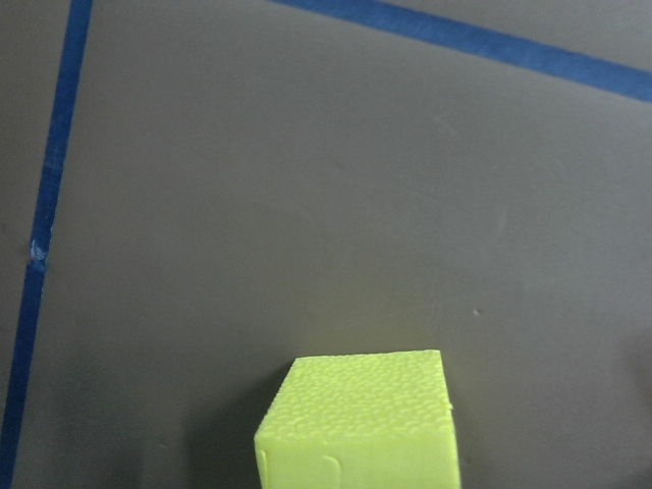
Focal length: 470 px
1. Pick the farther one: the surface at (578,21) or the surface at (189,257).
It would be the surface at (189,257).
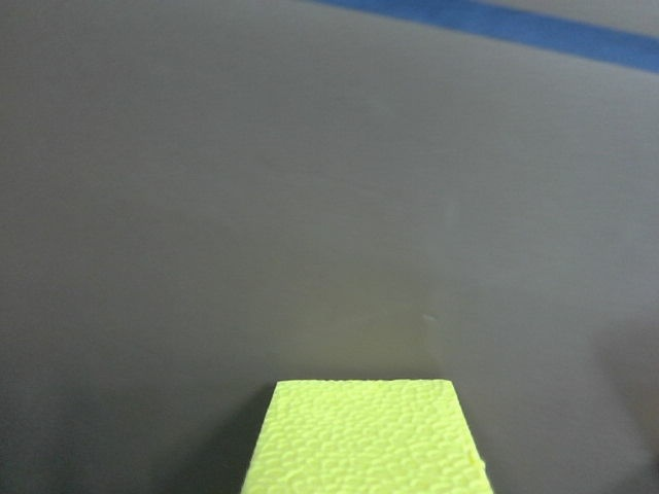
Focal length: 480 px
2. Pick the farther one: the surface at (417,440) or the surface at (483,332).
It would be the surface at (483,332).
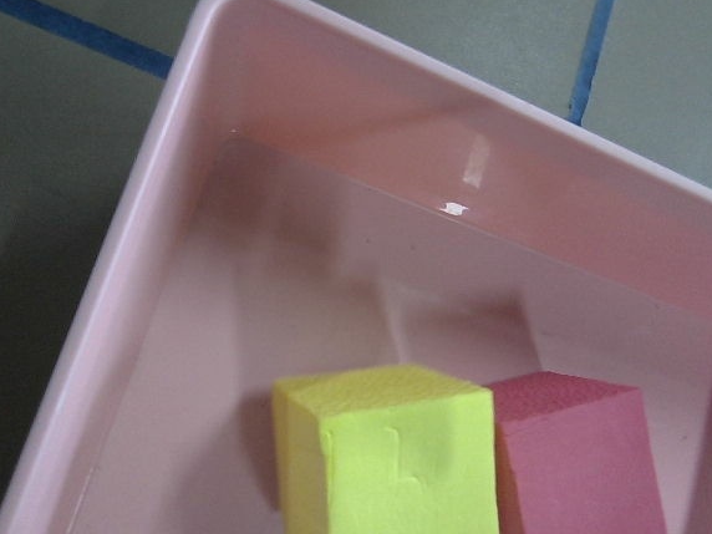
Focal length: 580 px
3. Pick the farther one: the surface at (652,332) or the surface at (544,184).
It would be the surface at (652,332).
